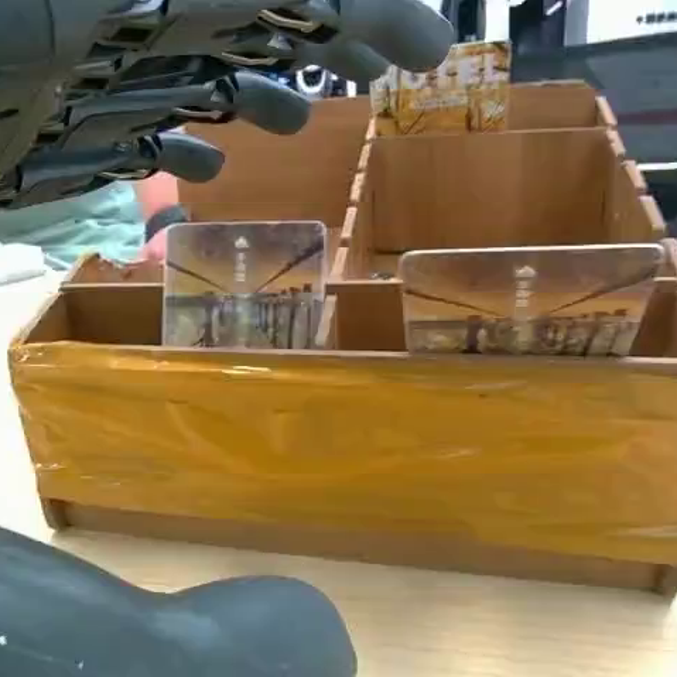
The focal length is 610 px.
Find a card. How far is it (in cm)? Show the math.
Location: (242, 266)
Edges: (164, 285), (322, 285)
Apparent span = 322 - 164 = 158 px
True span: about 5.6 cm
Distance = focal length * true span / apparent span = 610 * 5.6 / 158 = 21.6 cm
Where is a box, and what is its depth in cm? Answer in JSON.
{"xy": [508, 465], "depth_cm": 17.2}
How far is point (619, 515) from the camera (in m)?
0.17
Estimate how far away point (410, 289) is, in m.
0.15
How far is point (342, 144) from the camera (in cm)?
30.2
